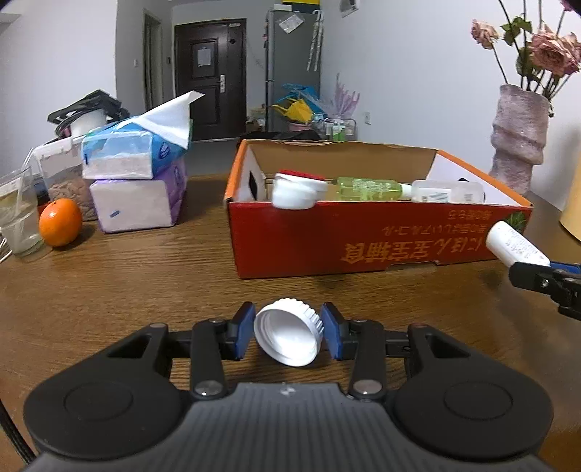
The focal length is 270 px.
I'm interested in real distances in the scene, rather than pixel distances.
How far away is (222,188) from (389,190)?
24.7 centimetres

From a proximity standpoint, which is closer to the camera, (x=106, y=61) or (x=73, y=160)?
(x=73, y=160)

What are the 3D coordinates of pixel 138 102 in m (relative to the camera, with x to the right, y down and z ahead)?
(-1.717, -1.590, 2.451)

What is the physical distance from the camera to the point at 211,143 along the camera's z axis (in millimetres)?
4065

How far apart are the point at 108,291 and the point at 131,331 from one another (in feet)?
0.206

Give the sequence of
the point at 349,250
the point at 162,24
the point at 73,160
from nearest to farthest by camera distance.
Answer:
the point at 349,250 → the point at 73,160 → the point at 162,24

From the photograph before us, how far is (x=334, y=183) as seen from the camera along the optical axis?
0.429 m

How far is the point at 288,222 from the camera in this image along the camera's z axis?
0.199 meters

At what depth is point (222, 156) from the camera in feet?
11.173

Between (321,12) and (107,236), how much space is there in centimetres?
314.4

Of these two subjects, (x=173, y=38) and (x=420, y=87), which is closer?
(x=420, y=87)

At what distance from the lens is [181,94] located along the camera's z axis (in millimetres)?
3819

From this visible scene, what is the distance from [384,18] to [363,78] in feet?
1.691

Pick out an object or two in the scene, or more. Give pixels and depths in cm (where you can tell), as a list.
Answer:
- white ribbed cap (288, 332): 15.4 cm
- clear container (446, 192)
- red cardboard box (363, 243): 21.9 cm
- white-handled brush (296, 191): 15.7 cm
- green bottle (367, 189): 35.0 cm

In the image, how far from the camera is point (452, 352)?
7.7 cm

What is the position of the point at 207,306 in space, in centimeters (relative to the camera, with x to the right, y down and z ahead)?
(-6.4, 5.0, 20.2)

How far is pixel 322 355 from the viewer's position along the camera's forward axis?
16.5 cm

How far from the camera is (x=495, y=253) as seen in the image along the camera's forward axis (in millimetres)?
185
